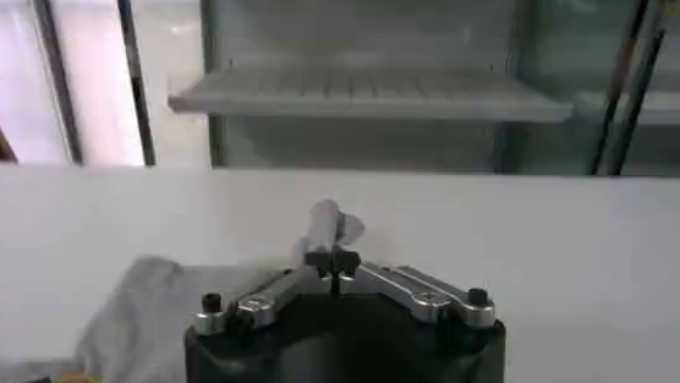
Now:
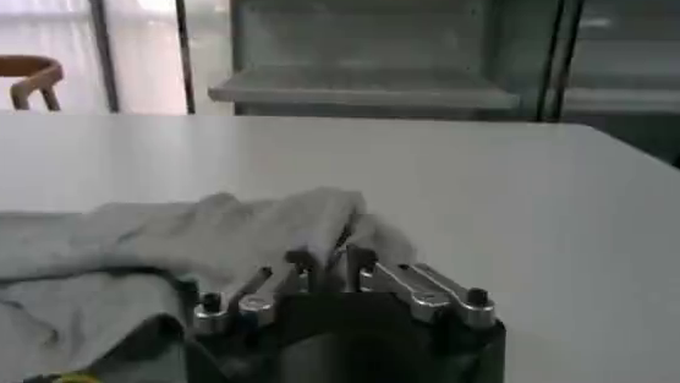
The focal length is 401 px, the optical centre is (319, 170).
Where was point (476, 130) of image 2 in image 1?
[604, 208]
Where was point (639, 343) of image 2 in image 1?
out of view
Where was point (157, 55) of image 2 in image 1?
[115, 47]
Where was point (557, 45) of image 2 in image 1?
[636, 43]
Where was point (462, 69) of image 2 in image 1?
[486, 66]
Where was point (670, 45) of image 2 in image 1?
out of view
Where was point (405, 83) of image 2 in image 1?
[422, 88]
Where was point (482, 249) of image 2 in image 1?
out of view
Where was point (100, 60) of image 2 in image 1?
[47, 53]
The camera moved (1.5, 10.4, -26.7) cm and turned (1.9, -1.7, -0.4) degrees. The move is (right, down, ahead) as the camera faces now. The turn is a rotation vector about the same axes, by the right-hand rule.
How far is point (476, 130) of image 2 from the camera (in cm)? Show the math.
Same point in image 1: (604, 208)
Lens distortion: small
With the camera's turn undone = (604, 208) rotated by (-1.9, 1.7, 0.4) degrees = (623, 225)
Disparity in x = 623 - 476 = 147 px
Pixels from centre = 623 - 319 = 304 px
Depth = (focal length * move right - pixels from centre * move ahead) / disparity = (401 * 1.5 - 304 * (-26.7)) / 147 = (601.5 - (-8116.8)) / 147 = 8718.3 / 147 = 59.3 cm
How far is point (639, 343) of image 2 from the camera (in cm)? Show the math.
Same point in image 1: out of view, so can't triangulate
Estimated depth: about 22.3 cm
